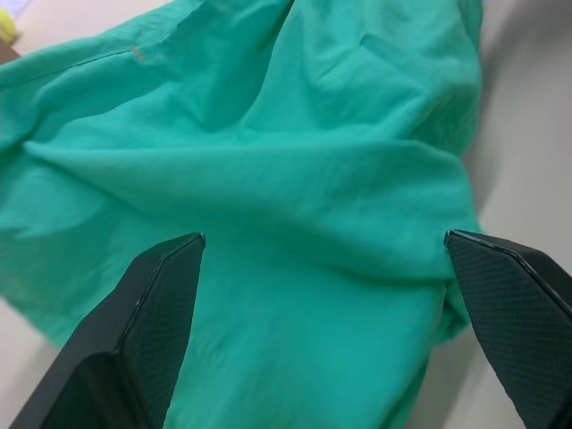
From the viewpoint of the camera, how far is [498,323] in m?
0.077

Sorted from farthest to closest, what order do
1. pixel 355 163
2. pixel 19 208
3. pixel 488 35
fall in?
pixel 488 35
pixel 19 208
pixel 355 163

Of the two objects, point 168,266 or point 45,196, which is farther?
point 45,196

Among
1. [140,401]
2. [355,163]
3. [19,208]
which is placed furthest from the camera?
[19,208]

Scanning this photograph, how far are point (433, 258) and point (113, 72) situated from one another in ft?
0.535

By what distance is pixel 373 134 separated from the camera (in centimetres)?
11.9

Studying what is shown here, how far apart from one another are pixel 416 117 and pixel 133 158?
0.323 feet

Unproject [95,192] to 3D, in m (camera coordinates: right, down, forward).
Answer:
(-0.078, -0.009, 0.142)

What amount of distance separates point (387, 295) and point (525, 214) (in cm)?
7.8

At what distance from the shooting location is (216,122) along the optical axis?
0.183 m

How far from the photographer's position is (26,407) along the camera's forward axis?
0.052 m

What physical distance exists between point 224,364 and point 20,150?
0.129 m

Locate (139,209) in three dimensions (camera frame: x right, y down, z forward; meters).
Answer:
(-0.058, -0.002, 0.138)

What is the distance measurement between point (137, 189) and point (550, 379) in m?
0.126

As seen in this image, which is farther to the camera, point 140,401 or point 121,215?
point 121,215

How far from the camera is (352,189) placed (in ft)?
0.343

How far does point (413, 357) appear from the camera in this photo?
0.103 metres

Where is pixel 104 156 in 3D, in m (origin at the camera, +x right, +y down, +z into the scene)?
(-0.068, -0.021, 0.131)

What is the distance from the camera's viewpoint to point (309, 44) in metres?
0.148

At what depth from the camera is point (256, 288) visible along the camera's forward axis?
12.1 cm

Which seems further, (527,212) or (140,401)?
(527,212)

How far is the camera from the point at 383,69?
124 mm

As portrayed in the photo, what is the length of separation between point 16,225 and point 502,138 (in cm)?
21.7
